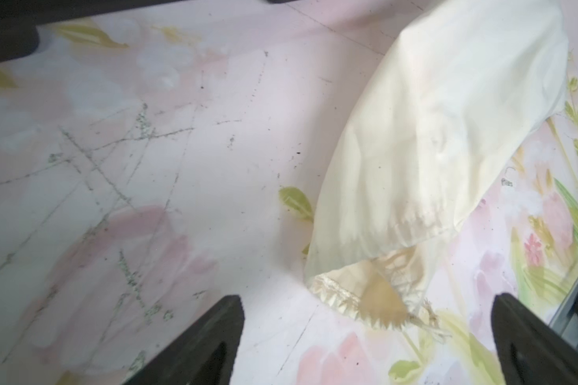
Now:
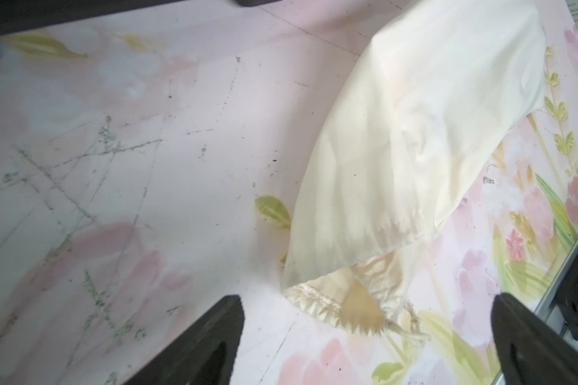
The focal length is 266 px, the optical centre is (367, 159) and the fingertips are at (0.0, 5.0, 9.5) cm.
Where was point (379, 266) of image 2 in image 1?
[400, 260]
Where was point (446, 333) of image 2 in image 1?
[463, 335]
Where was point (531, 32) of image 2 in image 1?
[554, 34]
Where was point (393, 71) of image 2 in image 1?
[417, 68]
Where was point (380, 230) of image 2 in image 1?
[404, 223]
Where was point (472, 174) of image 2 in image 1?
[492, 174]
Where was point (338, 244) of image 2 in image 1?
[362, 235]
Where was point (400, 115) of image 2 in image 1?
[423, 112]
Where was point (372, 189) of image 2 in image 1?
[396, 182]
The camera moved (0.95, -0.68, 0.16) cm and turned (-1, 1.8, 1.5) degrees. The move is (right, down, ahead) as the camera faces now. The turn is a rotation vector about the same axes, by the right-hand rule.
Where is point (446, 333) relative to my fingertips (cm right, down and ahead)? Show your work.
Match in image 1: (463, 335)
Lens distortion: small
Without the rotation = (463, 335) rotated by (1, -1.8, -1.5) degrees = (457, 324)
Disparity in x = 457 - 446 = 11 px
Pixels from centre = 457 - 367 = 90 px
Depth = (focal length · move right - pixels from centre · move ahead) / disparity = (266 · 0.95 - 90 · 0.16) / 11 = (252.7 - 14.4) / 11 = 238.3 / 11 = 21.7 cm
Right of the camera ≈ 6.5 cm
Down from the camera ≈ 13.4 cm
From the fingertips = (right, down, depth) - fingertips = (6.5, 13.4, 21.7) - (0.0, 5.0, 9.5) = (6.5, 8.4, 12.2) cm
Would the fingertips close on that exact spot? no
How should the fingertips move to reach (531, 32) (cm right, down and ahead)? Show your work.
Match in image 1: (554, 34)
Lens distortion: small
Without the rotation = (554, 34) rotated by (1, -1.8, -1.5) degrees = (540, 26)
Disparity in x = 540 - 531 = 9 px, too small to triangulate
Depth ≈ 23.9 cm
Right of the camera ≈ 14.8 cm
Down from the camera ≈ -10.7 cm
From the fingertips = (right, down, depth) - fingertips = (14.8, -10.7, 23.9) - (0.0, 5.0, 9.5) = (14.8, -15.7, 14.4) cm
Would the fingertips close on that exact spot? no
